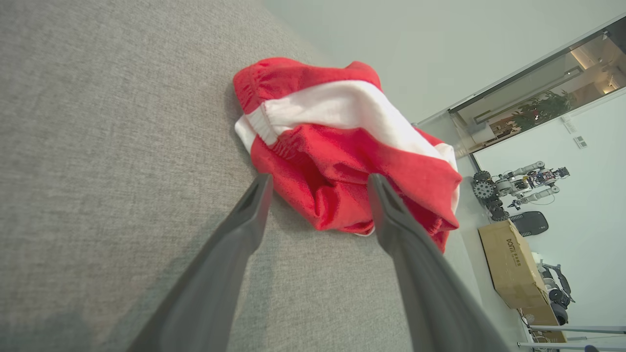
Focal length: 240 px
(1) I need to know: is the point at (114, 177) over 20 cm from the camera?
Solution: nope
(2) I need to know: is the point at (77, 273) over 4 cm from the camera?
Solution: yep
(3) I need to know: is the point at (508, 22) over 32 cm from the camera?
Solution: yep
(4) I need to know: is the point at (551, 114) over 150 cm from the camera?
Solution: yep
